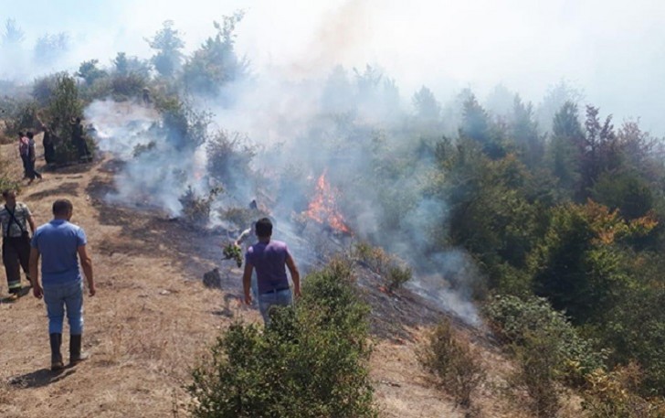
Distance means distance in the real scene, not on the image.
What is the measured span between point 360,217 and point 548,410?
16761mm

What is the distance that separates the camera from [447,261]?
70.8 feet

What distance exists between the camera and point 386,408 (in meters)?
5.97

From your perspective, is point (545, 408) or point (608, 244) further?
point (608, 244)

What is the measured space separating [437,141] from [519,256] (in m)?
11.2

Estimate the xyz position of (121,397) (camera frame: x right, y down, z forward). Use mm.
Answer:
(-1791, 1594, 4758)

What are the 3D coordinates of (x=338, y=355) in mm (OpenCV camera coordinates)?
(43, 1055, 4055)

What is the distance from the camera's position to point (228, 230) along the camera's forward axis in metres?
13.7

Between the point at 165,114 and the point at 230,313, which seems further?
the point at 165,114

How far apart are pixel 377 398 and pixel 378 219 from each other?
55.8ft

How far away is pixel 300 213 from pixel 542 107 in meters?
57.7

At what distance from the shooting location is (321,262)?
13672 mm

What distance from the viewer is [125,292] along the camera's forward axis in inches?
337

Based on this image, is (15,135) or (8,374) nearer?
(8,374)

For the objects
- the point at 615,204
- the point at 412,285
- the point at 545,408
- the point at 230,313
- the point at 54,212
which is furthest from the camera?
the point at 615,204

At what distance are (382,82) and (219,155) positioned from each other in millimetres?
35254

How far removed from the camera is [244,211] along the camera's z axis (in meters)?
13.9

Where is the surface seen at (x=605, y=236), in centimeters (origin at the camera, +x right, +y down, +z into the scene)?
(1430, 144, 2947)

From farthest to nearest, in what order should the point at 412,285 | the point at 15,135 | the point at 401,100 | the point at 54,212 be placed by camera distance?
the point at 401,100 > the point at 15,135 > the point at 412,285 > the point at 54,212

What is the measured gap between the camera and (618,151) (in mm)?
43969

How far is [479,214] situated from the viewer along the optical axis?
2419 cm

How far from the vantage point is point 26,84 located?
185 feet

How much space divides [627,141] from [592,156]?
16.0ft
